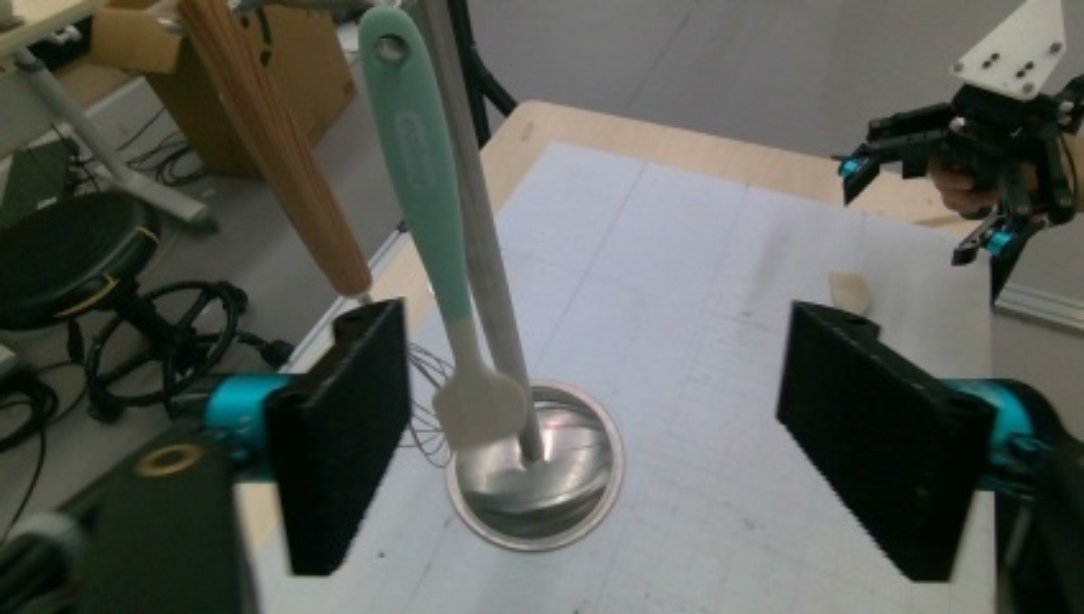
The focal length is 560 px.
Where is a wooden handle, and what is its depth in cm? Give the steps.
Location: (272, 134)
Edge pixels: (253, 159), (301, 130)
Size in the image = sqrt((301 - 253)^2 + (159 - 130)^2) = 56 px
Physical size: about 1.7 cm
Depth = focal length * physical size / size in the image = 560 * 1.7 / 56 = 17.0 cm
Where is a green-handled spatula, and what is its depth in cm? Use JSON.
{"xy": [420, 136], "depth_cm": 13.9}
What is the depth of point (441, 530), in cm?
43.4
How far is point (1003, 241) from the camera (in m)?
0.375
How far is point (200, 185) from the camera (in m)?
1.732
